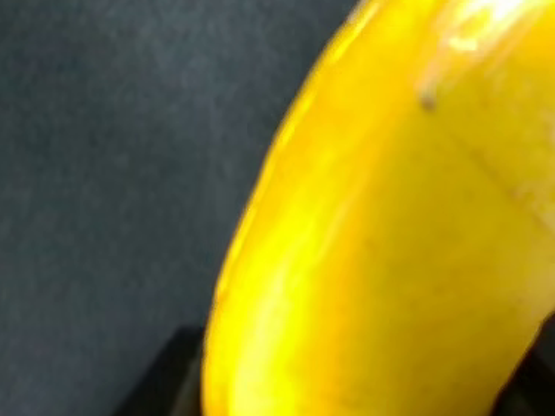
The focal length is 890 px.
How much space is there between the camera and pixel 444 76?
74mm

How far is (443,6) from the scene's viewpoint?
73mm

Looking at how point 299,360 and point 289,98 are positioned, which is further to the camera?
point 289,98

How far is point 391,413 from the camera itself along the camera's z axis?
0.285 feet

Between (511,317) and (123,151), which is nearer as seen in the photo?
(511,317)

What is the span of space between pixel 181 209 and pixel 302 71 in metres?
0.023

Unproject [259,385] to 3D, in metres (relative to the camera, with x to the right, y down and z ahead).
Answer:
(-0.002, 0.017, 0.086)

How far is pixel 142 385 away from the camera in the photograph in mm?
115

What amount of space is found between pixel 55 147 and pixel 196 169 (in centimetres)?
1.7

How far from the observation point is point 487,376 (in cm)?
8.8

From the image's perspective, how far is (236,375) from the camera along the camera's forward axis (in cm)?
8.8

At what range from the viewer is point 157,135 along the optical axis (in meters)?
0.107

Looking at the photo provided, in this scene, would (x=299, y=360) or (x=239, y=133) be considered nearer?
(x=299, y=360)

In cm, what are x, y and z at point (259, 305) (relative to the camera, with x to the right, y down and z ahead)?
(-0.2, 0.9, 8.4)

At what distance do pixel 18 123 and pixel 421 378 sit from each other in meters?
0.055

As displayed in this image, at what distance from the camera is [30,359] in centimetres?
12.0

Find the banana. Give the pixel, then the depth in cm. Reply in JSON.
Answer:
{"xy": [415, 258], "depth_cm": 8.0}
